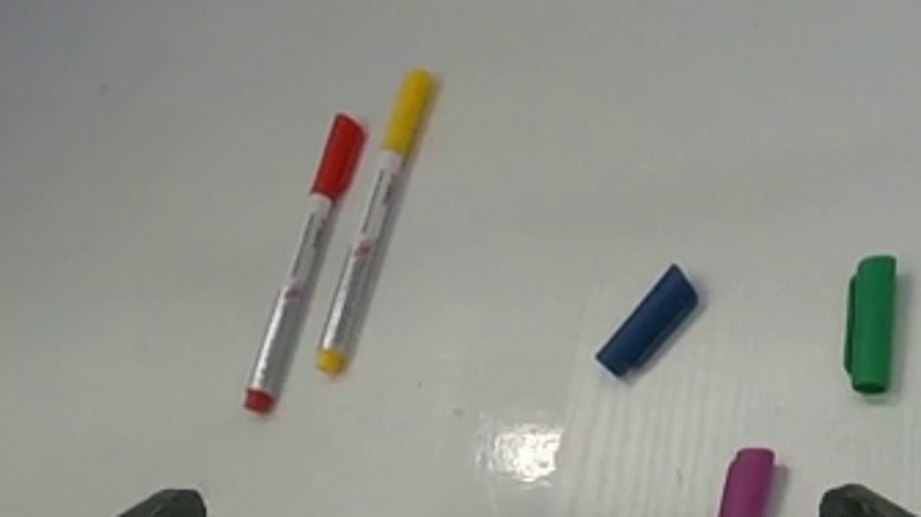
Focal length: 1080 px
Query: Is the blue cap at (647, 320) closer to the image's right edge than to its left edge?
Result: yes
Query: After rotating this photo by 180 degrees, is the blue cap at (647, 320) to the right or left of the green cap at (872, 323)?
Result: right
